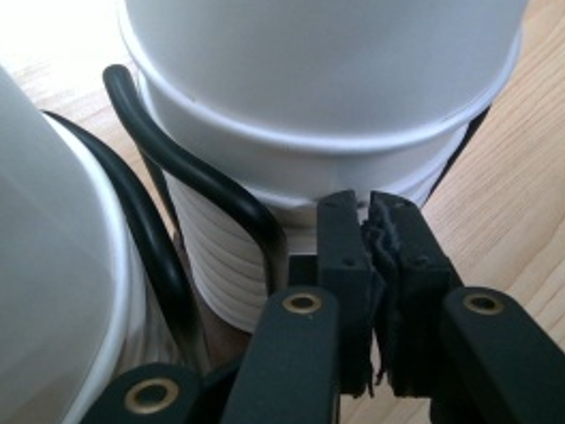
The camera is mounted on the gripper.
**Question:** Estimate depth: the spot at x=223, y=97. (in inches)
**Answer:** 3.8 inches.

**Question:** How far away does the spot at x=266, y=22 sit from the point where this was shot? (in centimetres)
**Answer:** 8.1 centimetres.

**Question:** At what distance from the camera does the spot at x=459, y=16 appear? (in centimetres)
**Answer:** 8.1 centimetres.

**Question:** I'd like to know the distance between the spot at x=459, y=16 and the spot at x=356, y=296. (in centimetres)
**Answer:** 5.3 centimetres.

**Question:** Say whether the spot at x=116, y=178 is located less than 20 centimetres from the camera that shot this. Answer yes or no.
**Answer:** Yes.

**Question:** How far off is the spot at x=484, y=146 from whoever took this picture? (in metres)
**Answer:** 0.278 metres.

